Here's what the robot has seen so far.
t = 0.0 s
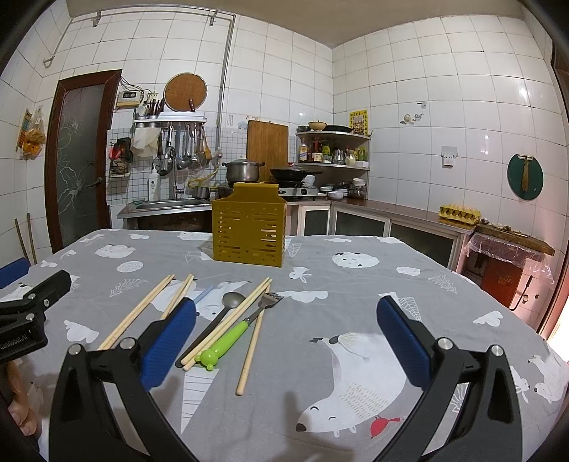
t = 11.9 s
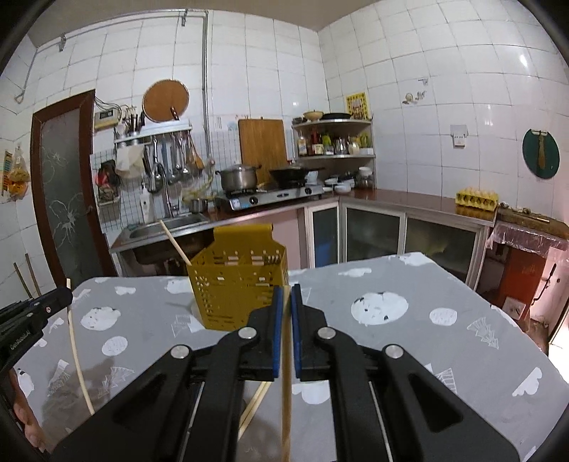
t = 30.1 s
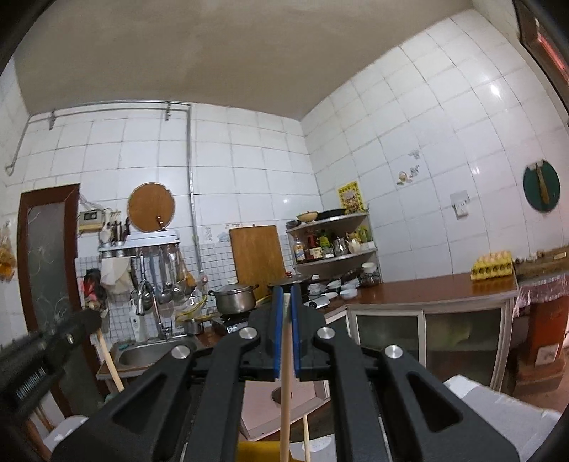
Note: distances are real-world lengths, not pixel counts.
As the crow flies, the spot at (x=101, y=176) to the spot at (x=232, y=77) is 1361 mm.
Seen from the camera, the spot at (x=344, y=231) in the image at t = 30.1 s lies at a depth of 1959 mm.
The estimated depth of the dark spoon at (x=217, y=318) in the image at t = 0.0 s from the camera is 266 mm.
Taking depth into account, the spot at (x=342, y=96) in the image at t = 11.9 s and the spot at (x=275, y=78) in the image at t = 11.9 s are 709 mm apart.
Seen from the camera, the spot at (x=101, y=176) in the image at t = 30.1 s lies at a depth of 1156 mm.
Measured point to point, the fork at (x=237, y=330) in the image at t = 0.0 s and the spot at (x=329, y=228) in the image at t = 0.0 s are 1613 mm apart.
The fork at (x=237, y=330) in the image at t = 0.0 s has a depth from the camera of 234 mm.
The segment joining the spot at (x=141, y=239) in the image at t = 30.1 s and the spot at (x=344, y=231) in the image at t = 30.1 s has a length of 1667 mm.
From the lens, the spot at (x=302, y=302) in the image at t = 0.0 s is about 322 mm away.
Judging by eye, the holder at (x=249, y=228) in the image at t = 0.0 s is 441 mm from the camera.
